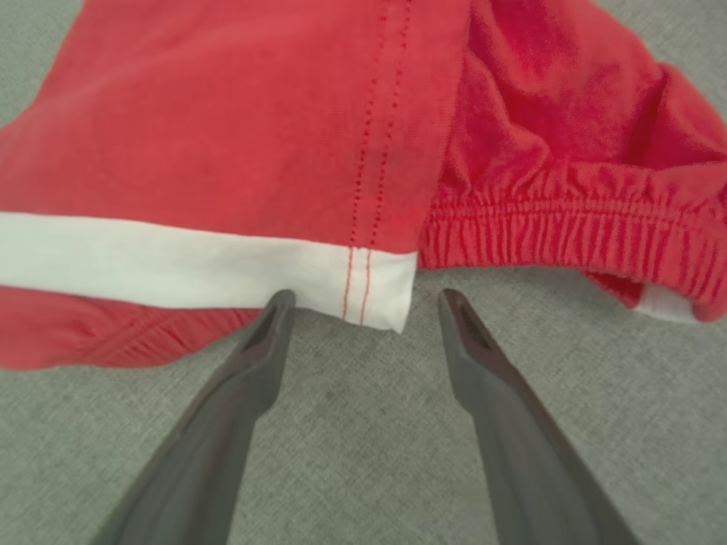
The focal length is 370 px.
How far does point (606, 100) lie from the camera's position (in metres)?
0.087

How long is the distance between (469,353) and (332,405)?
0.048 meters

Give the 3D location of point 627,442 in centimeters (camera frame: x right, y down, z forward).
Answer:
(7.4, 4.8, 10.3)

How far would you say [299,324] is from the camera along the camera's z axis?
0.114m

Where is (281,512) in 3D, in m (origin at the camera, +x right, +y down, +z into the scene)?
(-0.023, 0.067, 0.104)

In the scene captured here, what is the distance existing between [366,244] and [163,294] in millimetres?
55

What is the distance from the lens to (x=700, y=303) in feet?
0.253

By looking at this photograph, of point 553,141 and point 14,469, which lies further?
point 14,469

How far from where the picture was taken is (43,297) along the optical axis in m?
0.096

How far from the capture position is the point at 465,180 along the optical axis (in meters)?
0.092

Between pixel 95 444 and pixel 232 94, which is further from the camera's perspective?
pixel 95 444

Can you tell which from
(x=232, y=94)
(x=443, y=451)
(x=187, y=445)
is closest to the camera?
(x=187, y=445)

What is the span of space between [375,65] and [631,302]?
0.284 ft

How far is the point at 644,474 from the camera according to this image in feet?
0.332

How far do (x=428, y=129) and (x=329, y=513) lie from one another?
104 mm

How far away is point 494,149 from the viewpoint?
0.295 ft

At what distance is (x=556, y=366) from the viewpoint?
0.355 ft

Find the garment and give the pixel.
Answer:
(219, 136)
